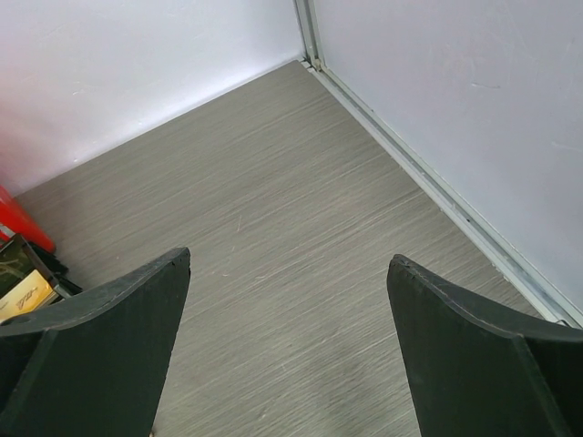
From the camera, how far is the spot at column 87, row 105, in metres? 0.646 metres
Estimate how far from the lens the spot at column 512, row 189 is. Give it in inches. 14.4 inches
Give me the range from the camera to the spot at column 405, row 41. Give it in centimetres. 42.4 centimetres
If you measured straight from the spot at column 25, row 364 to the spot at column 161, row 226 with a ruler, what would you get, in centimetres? 50.2 centimetres
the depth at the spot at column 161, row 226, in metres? 0.537 metres
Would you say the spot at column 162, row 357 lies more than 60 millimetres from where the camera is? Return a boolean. true
